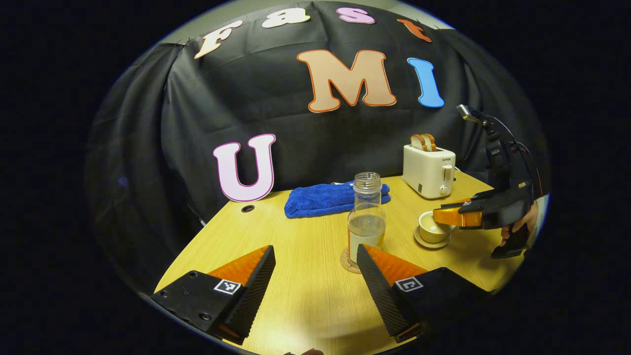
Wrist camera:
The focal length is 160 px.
For the beige teacup near 434,228 versus pixel 227,251, the deeper object is pixel 227,251.
The distance from the camera to the round cork coaster near 348,262 comes out to 25.3 cm.
distance from the round cork coaster near 348,262 to the beige teacup near 434,228 is roughly 19.6 cm
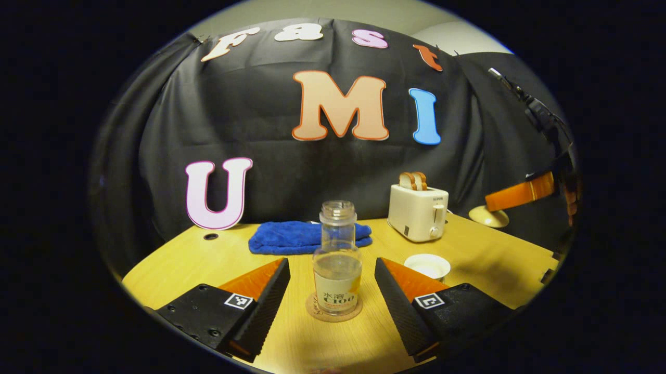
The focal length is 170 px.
For pixel 374,189 versus pixel 399,194, the deeper object is pixel 374,189.
The distance from the camera to pixel 345,219 comes out to 15.2 cm.
distance from the black cloth wall near 260,130 to pixel 355,155 is roughly 33.6 cm
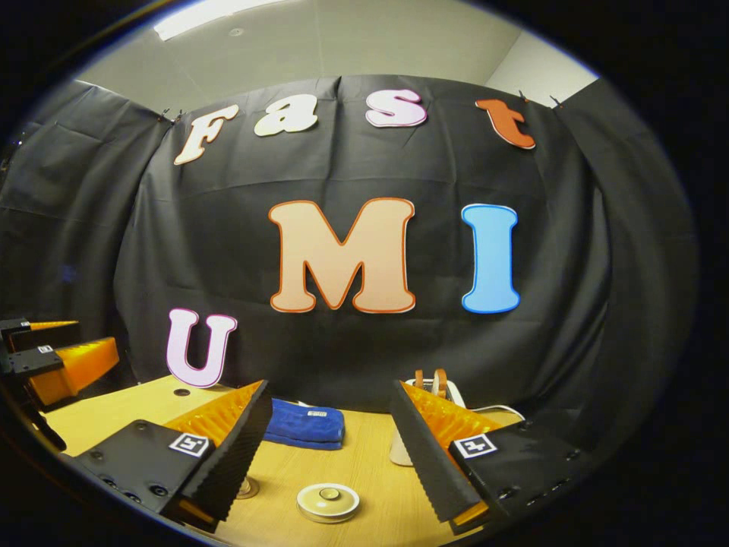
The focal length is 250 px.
For pixel 325,406 versus the folded blue cloth near 305,424, the deeper object is pixel 325,406.
The distance from the camera to pixel 412,106 comes out to 67.7 cm.
distance from pixel 188,153 to the folded blue cloth near 305,424 is roughly 121.7 cm
